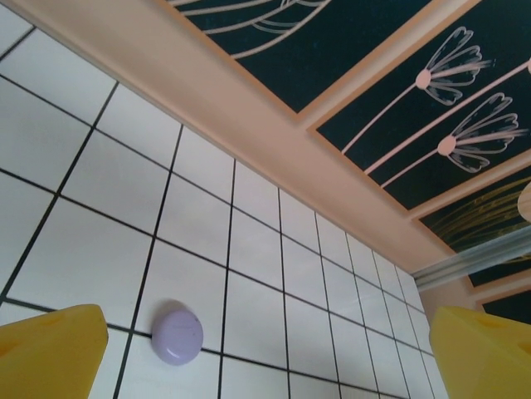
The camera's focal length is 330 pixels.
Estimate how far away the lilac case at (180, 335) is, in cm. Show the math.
Physical span ≈ 4.7 cm
Opposite edges: (153, 349), (201, 325)
Apparent span = sqrt((201 - 153)^2 + (349 - 325)^2) = 54 px
Depth = focal length * physical span / apparent span = 330 * 4.7 / 54 = 28.7 cm
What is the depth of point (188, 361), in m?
0.294
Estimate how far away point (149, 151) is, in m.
0.409
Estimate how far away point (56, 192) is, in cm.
30.0
